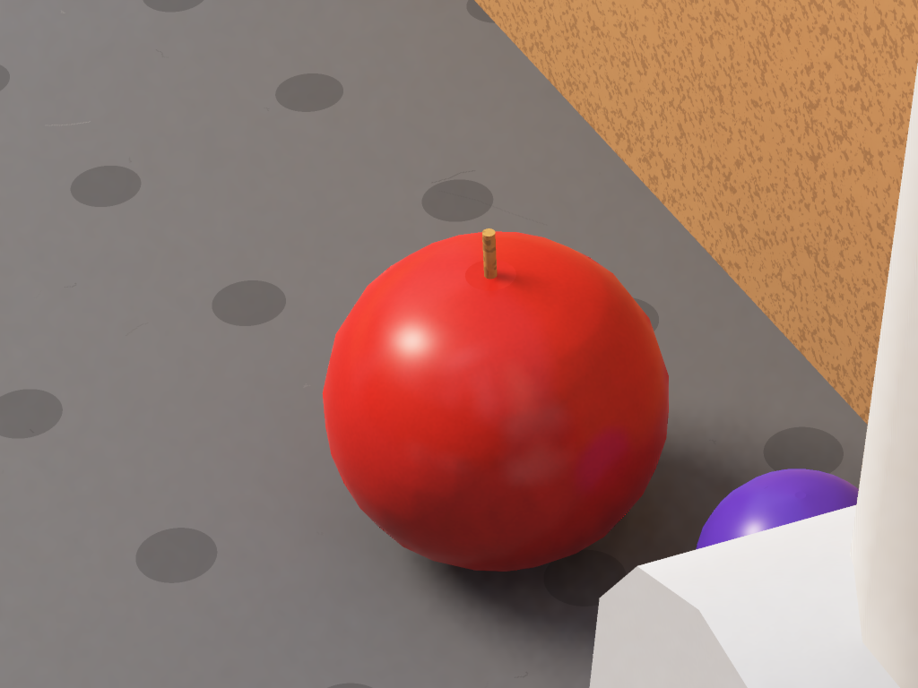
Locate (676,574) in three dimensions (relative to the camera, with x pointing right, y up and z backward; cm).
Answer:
(2.9, -3.1, -42.4)

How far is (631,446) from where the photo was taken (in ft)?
2.011

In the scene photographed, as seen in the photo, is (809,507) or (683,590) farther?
(809,507)

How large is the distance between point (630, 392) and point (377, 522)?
0.057 m

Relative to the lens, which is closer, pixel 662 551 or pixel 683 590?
pixel 683 590

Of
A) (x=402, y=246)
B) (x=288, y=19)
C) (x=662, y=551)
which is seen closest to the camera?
(x=662, y=551)

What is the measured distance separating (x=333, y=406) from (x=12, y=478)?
0.086 m

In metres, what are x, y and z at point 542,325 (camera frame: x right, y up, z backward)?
(0.016, 0.003, -0.606)

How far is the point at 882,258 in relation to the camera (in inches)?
25.26

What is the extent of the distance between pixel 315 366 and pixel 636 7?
0.109 metres

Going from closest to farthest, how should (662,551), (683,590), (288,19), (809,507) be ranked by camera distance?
(683,590)
(809,507)
(662,551)
(288,19)

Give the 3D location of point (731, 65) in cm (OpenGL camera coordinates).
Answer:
(5.8, 5.9, -67.9)

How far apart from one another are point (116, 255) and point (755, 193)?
0.148 metres

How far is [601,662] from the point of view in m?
0.460

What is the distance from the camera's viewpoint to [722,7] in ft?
2.212

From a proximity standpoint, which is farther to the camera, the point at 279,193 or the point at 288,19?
the point at 288,19

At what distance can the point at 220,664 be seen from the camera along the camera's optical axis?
2.048ft

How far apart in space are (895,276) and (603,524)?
25.1 centimetres

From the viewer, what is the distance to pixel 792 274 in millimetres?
683

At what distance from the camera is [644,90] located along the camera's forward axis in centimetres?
72.6

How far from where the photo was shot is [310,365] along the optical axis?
69.5 cm

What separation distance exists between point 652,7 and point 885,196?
9.7cm

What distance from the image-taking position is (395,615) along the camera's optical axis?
633 millimetres
